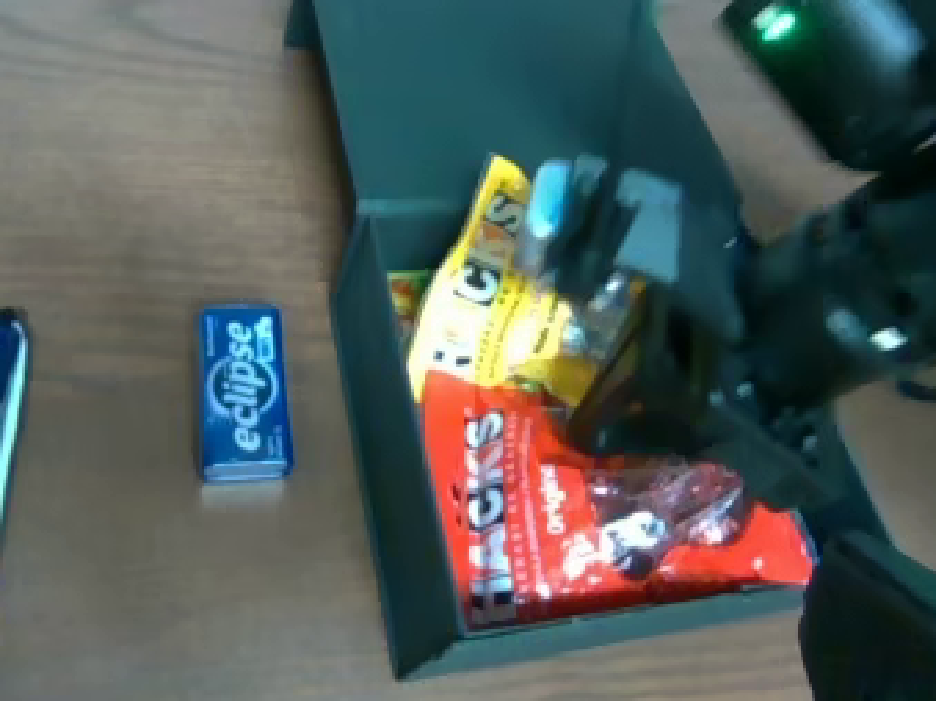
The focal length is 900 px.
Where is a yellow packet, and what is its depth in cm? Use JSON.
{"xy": [487, 338], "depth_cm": 39.7}
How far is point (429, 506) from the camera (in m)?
0.327
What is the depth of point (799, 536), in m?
0.349
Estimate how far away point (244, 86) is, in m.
0.526
